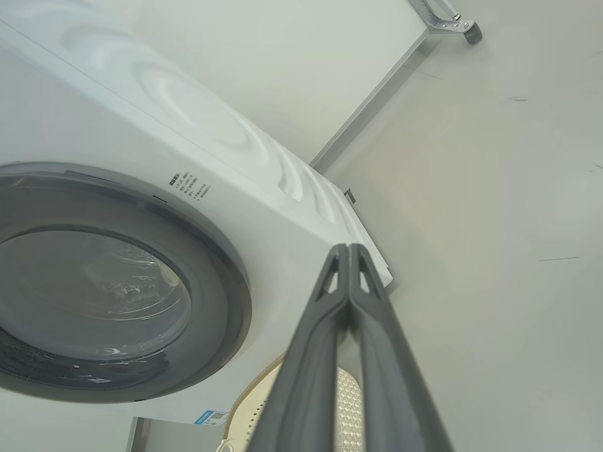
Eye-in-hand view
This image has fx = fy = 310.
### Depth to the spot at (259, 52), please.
Approximately 94.7 centimetres.

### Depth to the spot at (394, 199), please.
Approximately 79.7 centimetres.

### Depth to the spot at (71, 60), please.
Approximately 40.8 centimetres.

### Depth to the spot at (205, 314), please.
Approximately 54.1 centimetres.

